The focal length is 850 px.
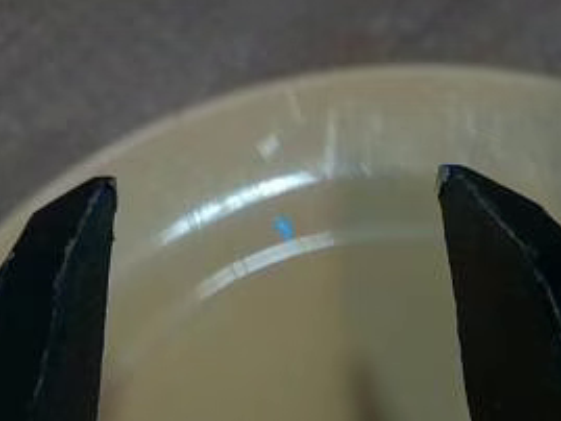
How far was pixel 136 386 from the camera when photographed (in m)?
0.17

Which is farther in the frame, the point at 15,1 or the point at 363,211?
the point at 15,1

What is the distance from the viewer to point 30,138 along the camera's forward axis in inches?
8.72

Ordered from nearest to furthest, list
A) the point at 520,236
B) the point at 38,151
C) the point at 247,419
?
the point at 520,236 → the point at 247,419 → the point at 38,151

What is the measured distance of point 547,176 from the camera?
182 mm

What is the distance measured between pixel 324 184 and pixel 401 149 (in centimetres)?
1.8

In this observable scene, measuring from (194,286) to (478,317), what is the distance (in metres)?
0.09

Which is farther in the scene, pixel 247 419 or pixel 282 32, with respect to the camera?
pixel 282 32

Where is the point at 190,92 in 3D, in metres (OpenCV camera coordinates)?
(-0.024, -0.032, 0.227)

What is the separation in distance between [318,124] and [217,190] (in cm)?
2.7

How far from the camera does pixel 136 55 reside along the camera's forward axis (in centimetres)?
23.9

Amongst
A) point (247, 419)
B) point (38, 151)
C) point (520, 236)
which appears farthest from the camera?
point (38, 151)

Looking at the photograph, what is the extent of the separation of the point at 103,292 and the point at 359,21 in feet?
0.51

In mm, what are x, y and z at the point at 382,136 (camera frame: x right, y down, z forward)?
(22, -16, 189)

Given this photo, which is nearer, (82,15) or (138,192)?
(138,192)

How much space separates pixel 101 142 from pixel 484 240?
139 mm

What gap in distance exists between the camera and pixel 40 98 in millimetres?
231

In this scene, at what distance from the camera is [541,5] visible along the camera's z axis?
236mm

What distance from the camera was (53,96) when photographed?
0.23 meters

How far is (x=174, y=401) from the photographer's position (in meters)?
0.17

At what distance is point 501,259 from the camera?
0.307 ft

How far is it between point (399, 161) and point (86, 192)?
3.95 inches

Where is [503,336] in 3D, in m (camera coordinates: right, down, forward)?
(0.023, 0.013, 0.092)
